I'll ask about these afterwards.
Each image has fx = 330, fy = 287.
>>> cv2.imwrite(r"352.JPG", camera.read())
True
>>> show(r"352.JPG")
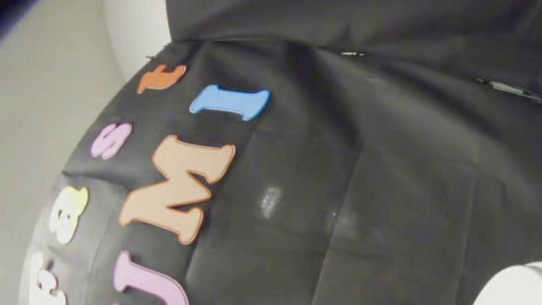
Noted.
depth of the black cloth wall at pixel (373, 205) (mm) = 753
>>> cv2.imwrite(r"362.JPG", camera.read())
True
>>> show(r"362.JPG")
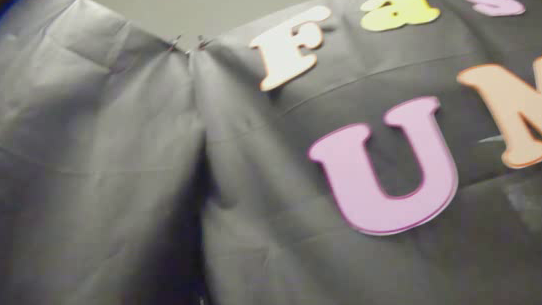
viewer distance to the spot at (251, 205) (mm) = 756
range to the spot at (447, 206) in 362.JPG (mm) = 547
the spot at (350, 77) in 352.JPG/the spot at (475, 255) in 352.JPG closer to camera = spot at (475, 255) in 352.JPG
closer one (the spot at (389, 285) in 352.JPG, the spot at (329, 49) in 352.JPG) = spot at (389, 285) in 352.JPG
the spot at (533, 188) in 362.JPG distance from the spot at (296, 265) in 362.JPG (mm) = 518
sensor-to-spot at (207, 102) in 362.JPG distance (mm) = 983
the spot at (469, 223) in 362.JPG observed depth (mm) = 510
